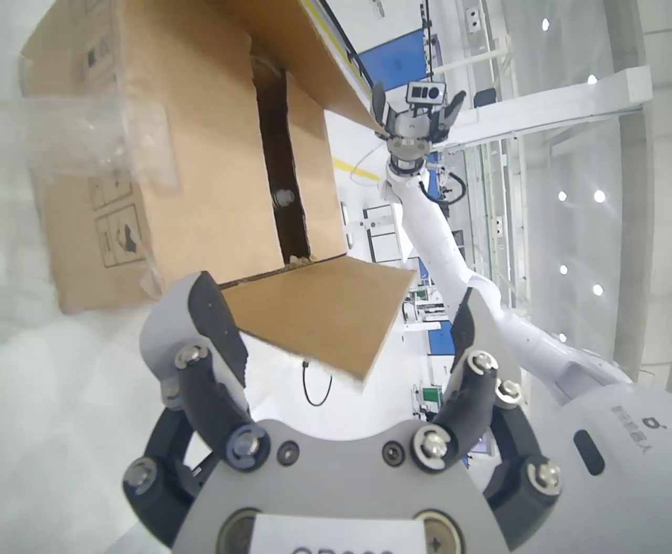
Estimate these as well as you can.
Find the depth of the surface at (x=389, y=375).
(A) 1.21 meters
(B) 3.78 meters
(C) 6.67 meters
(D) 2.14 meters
B
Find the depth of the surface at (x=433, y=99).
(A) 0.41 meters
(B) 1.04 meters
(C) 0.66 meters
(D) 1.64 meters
A
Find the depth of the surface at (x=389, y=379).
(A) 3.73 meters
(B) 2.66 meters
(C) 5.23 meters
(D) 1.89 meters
A
